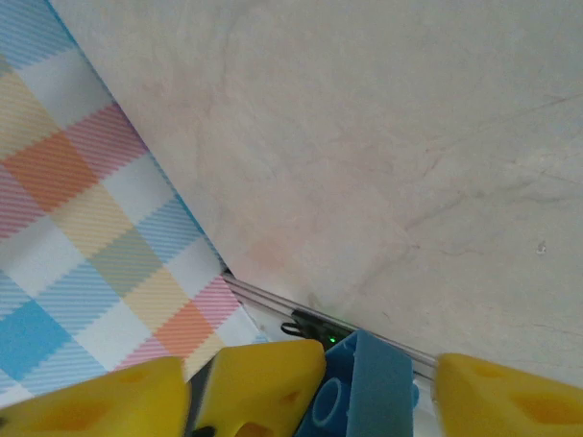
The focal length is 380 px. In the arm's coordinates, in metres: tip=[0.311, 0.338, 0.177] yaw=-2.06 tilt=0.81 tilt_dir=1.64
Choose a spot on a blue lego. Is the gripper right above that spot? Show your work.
Blue lego: pixel (357, 420)
Spot straight below the gripper: (541, 102)
Gap right in the picture ≈ 0.015 m (as if seen from straight overhead; perspective puts the point's pixel left of the landing spot)
Gap up in the picture ≈ 0.000 m
Picture right, in the arm's axes = (cos(yaw), sin(yaw)) = (cos(-2.06), sin(-2.06)) = (-0.470, -0.883)
Picture up, in the arm's axes = (-sin(yaw), cos(yaw)) = (0.883, -0.470)
Move = gap right × picture right + gap up × picture up = 0.015 × (-0.470, -0.883) + 0.000 × (0.883, -0.470) = (-0.007, -0.013) m
Target = tip + move = (0.311, 0.338) + (-0.007, -0.013) = (0.304, 0.325) m
Length of the move = √((-0.007)² + (-0.013)²) = 0.015 m
Lined up (within 0.02 m)? 0.015 < 0.02, so yes
